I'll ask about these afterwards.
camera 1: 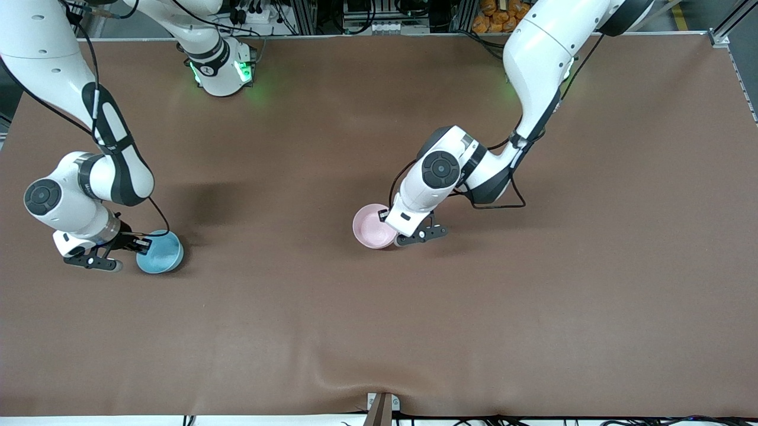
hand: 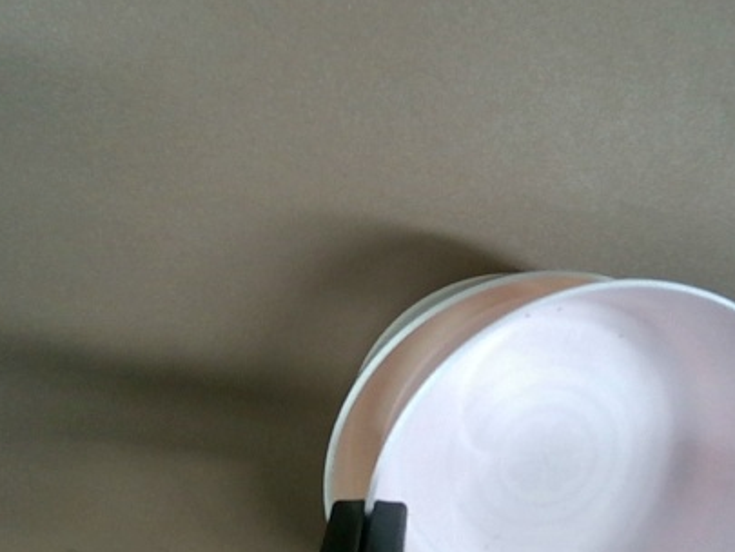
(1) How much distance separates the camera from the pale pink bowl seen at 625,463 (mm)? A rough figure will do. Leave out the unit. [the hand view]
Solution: 194
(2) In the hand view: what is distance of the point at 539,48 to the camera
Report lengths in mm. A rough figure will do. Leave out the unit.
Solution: 205
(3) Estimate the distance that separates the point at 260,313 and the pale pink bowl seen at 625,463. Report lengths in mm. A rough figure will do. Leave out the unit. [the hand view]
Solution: 115
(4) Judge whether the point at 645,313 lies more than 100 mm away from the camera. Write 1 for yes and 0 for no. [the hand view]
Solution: 1
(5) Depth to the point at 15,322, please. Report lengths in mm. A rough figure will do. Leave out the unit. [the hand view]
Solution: 207
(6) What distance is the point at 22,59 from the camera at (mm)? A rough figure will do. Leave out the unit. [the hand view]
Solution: 192
